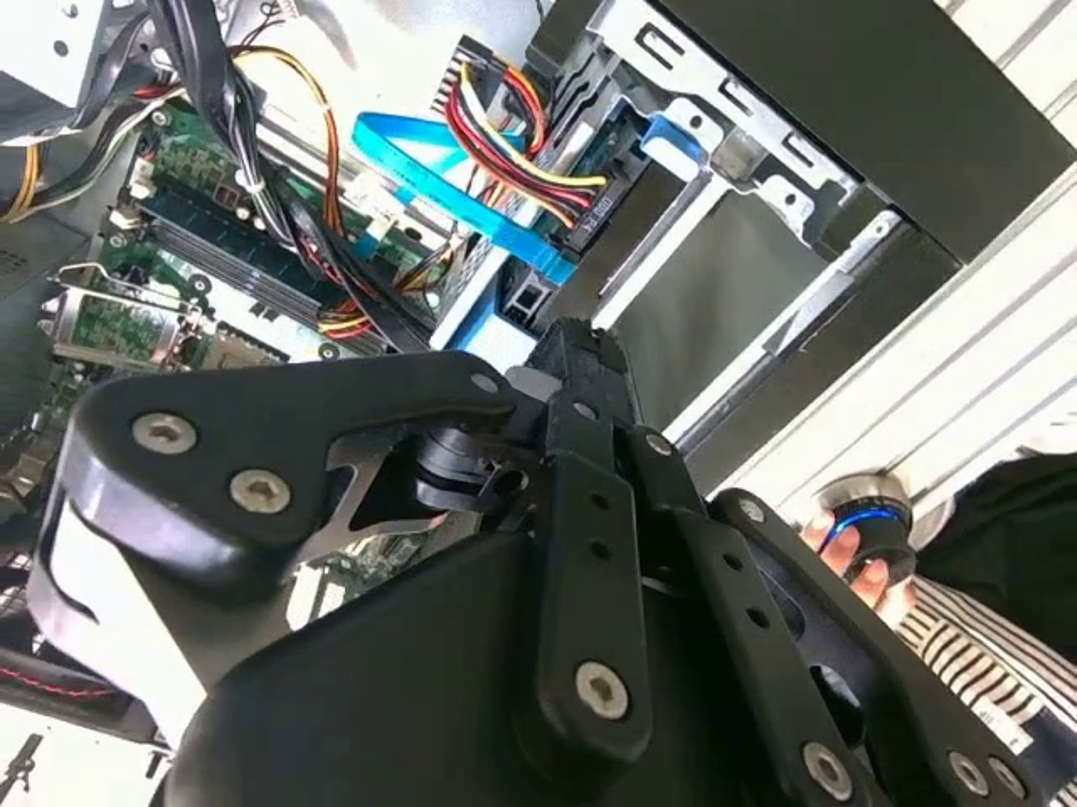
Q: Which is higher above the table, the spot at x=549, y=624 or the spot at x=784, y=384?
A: the spot at x=549, y=624
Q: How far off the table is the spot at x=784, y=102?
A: approx. 0.000 meters
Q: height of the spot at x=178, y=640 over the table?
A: approx. 0.133 meters
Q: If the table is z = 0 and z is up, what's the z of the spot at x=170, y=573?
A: approx. 0.127 meters
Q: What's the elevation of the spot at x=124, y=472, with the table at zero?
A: approx. 0.123 meters
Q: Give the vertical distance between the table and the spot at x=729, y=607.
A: approx. 0.118 meters
